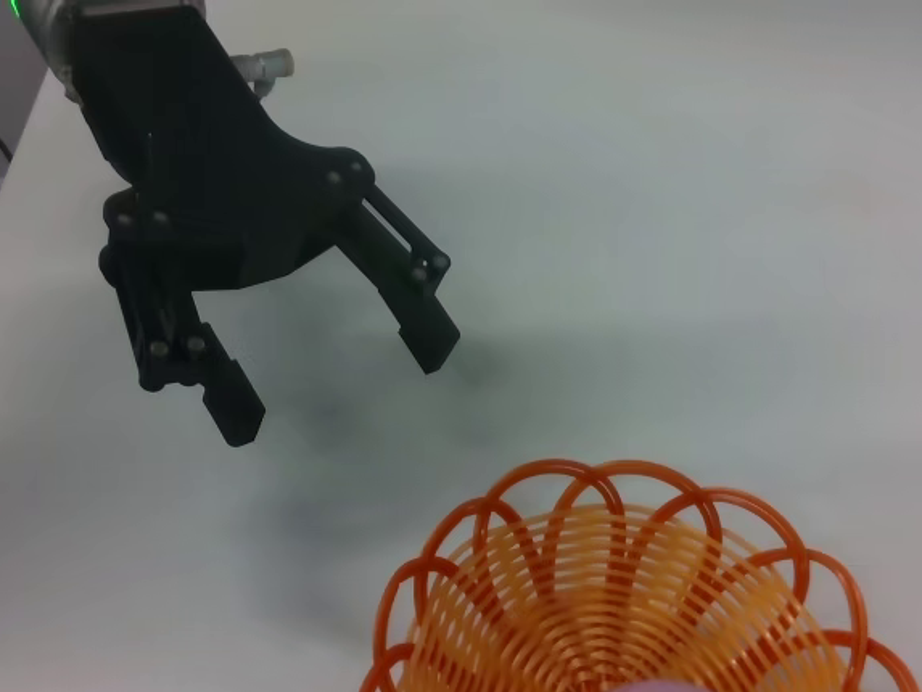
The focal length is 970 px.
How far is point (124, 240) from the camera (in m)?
0.280
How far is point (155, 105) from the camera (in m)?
0.302
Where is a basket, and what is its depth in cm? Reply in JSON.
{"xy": [559, 607], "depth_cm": 27.6}
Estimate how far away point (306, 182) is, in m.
0.311
